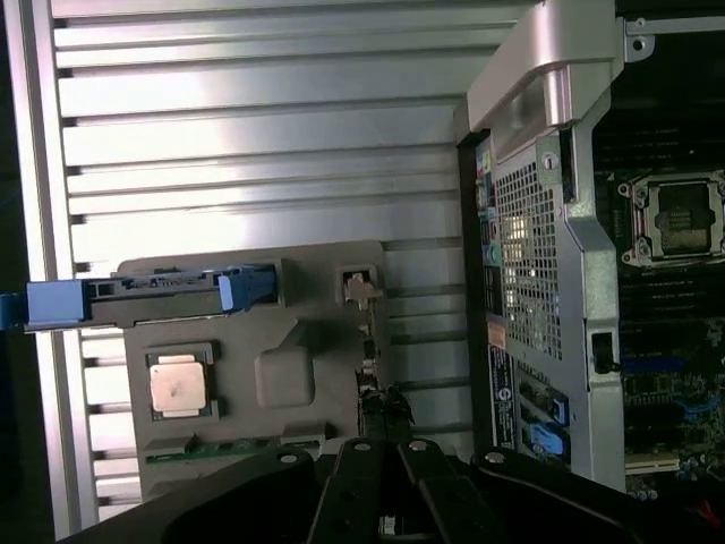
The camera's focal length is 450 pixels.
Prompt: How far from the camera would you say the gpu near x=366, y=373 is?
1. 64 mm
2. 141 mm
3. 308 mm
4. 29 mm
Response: 3

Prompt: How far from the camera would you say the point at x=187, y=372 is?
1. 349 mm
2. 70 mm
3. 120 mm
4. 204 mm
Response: 1

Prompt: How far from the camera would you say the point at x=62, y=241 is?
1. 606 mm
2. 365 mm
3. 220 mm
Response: 2

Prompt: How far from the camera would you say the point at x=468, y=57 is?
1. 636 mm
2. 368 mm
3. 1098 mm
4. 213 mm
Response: 2

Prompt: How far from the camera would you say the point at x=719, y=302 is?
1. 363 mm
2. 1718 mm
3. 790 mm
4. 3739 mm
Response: 1

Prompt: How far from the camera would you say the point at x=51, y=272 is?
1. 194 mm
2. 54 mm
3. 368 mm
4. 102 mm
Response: 3

